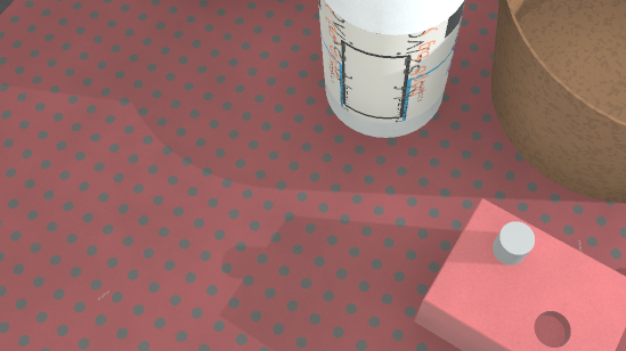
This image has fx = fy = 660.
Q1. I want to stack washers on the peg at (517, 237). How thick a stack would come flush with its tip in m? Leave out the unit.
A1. 0.013

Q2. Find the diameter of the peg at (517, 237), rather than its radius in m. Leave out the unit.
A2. 0.013

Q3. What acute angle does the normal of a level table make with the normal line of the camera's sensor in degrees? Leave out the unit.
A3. 24

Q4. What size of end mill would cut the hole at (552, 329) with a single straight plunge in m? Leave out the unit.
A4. 0.013

